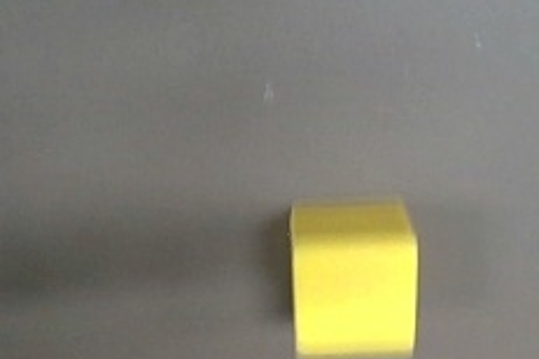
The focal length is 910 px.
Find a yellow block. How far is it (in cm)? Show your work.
Pixel: (351, 245)
Opposite edges: (352, 204), (356, 358)
Size in pixels = sqrt((356 - 352)**2 + (358 - 204)**2) = 154 px
Actual size ~ 6.8 cm
Depth = focal length * actual size / size in pixels = 910 * 6.8 / 154 = 40.2 cm
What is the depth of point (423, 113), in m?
0.389
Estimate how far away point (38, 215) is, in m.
0.410
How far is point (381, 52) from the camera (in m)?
0.379
